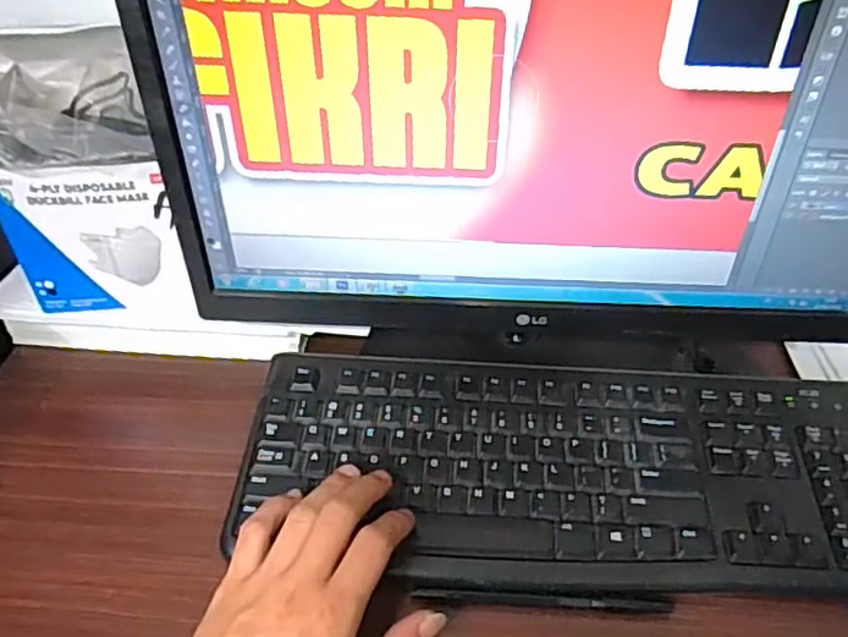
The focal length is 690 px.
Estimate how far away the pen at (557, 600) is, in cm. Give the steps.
Opposite edges: (409, 593), (673, 605)
True size across the line of sight: about 15.1 cm
Size in pixels = sqrt((673 - 409)^2 + (605 - 593)^2) = 264 px
Distance from the camera = focal length * true size / size in pixels = 690 * 15.1 / 264 = 39.5 cm
